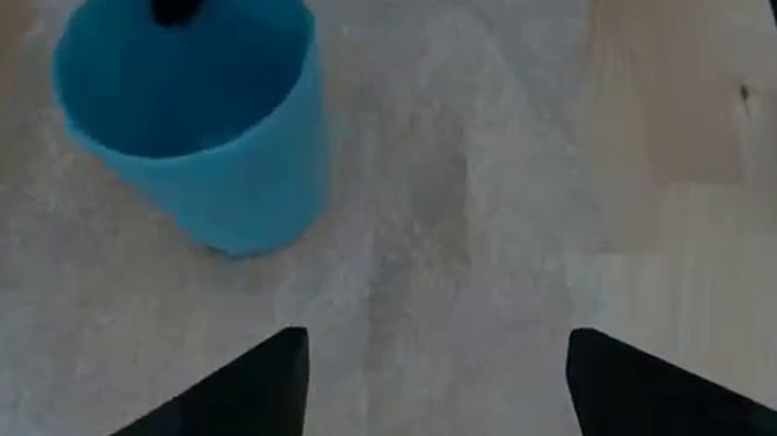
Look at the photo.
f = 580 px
In relation to the bubble wrap located at 503,174, is the mug located at 192,103 right or left in the image?

Left.

which way vertically in the image should the gripper go to move toward the mug located at 192,103, down or up?

Up.

In this photo, would you say the bubble wrap located at 503,174 is down or up from the mug located at 192,103?

Down.

